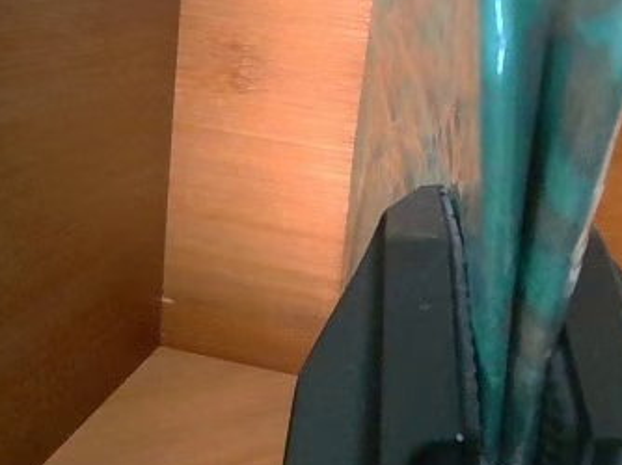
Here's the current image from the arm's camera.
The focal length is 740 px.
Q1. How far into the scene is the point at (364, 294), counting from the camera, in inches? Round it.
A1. Around 3 in

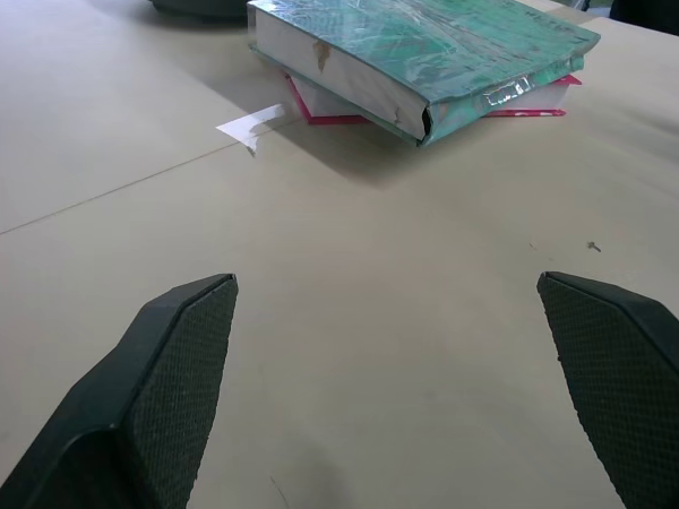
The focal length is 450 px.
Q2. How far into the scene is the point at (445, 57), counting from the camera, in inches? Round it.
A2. Around 11 in

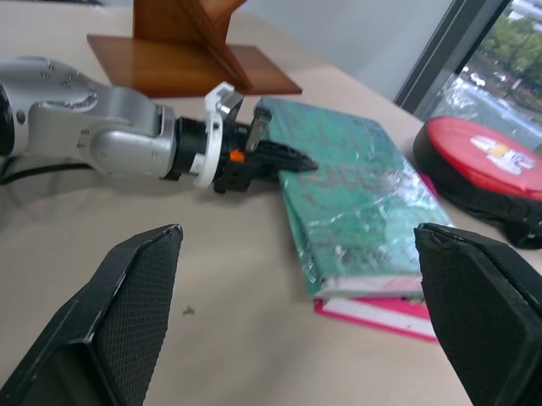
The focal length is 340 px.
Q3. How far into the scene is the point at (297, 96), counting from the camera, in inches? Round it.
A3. Around 22 in

